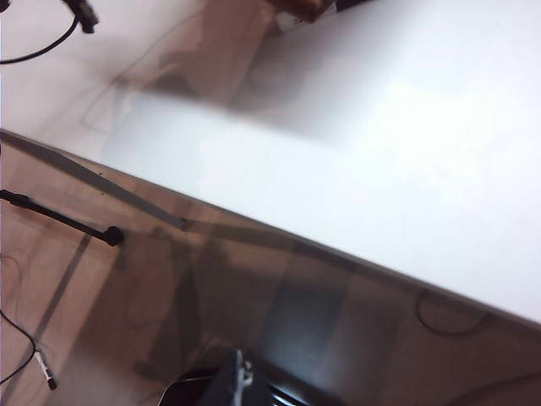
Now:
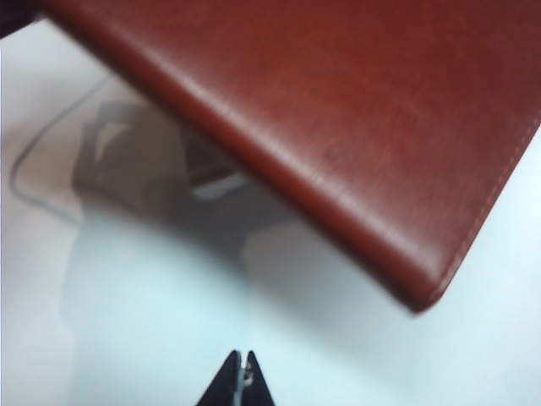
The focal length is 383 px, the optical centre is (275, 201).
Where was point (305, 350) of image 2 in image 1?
[341, 100]
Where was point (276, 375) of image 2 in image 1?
[323, 115]
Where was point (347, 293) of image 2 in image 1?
[368, 68]
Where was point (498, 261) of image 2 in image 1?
[457, 39]
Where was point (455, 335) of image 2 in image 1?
[431, 78]
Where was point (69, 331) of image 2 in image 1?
[194, 114]
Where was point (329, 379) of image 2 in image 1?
[355, 111]
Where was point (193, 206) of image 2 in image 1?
[274, 40]
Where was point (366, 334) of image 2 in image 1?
[378, 86]
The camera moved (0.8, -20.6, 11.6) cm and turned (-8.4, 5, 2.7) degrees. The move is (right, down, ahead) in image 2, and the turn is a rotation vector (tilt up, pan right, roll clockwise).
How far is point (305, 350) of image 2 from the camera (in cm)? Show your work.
Same point in image 1: (341, 100)
Lens distortion: small
Without the rotation = (341, 100) rotated by (8.4, -5, -2.7) degrees = (303, 36)
Shift in y = 36 − 350 = -314 px
Pixels from centre = 36 − 201 = -165 px
Depth = (focal length × move down − pixels from centre × move ahead) / shift = (383 × (-20.6) − (-165) × 11.6) / (-314) = (-7889.8 − (-1914)) / (-314) = -5975.8 / (-314) = 19.0 cm
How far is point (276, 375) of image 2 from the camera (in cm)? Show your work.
Same point in image 1: (323, 115)
Lens distortion: small
Without the rotation = (323, 115) rotated by (8.4, -5, -2.7) degrees = (285, 53)
Shift in y = 53 − 375 = -322 px
Pixels from centre = 53 − 201 = -148 px
Depth = (focal length × move down − pixels from centre × move ahead) / shift = (383 × (-20.6) − (-148) × 11.6) / (-322) = (-7889.8 − (-1716.8)) / (-322) = -6173 / (-322) = 19.2 cm
